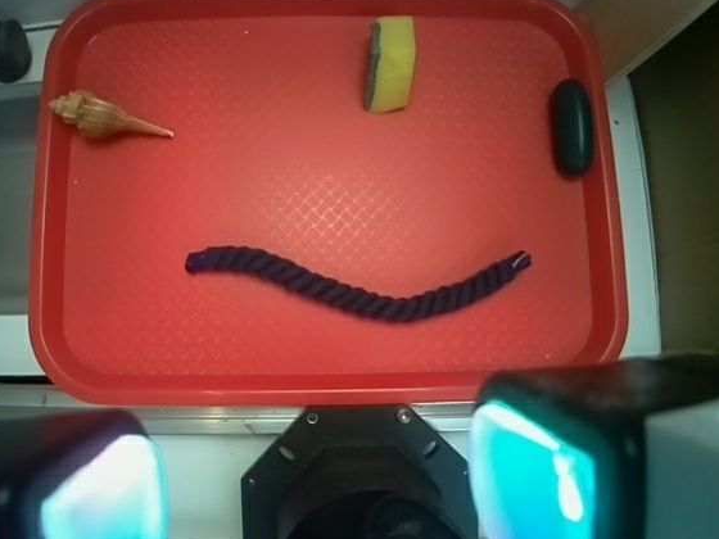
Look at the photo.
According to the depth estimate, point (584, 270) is 31 cm from the camera.
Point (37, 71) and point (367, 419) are 36 cm apart.
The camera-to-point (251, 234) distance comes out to 29 cm.
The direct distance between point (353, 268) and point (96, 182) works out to 19 cm.
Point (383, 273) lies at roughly 29 cm from the camera.
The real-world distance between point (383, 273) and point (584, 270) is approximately 15 cm.
